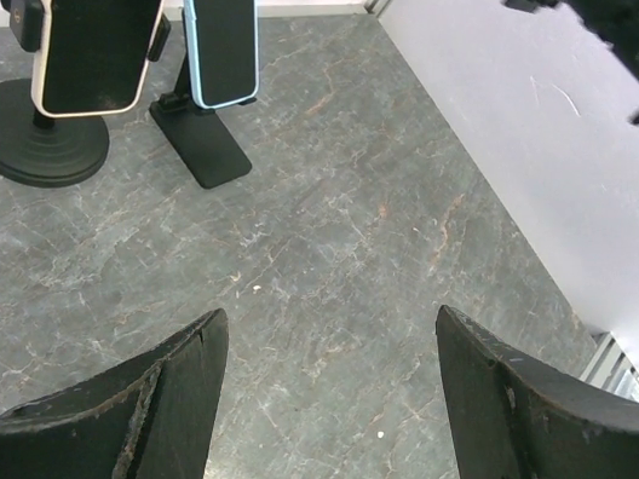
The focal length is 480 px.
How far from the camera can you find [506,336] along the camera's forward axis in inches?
26.06

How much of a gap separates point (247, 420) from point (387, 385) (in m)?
0.17

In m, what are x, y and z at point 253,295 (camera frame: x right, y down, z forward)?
(-0.068, 0.058, 0.493)

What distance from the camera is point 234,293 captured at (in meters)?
0.48

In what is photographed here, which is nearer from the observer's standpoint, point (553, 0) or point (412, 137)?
point (553, 0)

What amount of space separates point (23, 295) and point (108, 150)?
164mm

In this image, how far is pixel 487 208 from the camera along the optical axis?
0.78m

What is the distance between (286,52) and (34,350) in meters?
0.51

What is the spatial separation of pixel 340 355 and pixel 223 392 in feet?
0.45

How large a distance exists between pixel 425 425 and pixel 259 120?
41.8cm

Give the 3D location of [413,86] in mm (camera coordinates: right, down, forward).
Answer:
(163, -264, 824)

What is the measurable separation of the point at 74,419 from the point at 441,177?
0.73 m

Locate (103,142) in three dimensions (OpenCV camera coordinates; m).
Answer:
(-0.210, -0.095, 0.472)

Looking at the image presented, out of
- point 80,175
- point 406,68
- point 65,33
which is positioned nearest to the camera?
point 65,33

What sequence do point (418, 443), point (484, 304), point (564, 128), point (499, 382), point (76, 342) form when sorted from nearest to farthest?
point (499, 382) → point (76, 342) → point (418, 443) → point (484, 304) → point (564, 128)

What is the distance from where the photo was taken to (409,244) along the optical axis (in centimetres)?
64.4

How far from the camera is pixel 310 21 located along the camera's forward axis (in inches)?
29.71

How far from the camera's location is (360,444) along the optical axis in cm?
47.6

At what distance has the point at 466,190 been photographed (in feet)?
2.52

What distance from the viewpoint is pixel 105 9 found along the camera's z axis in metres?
0.31

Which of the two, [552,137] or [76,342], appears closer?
[76,342]

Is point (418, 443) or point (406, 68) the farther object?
point (406, 68)

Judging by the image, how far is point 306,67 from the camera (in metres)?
0.70
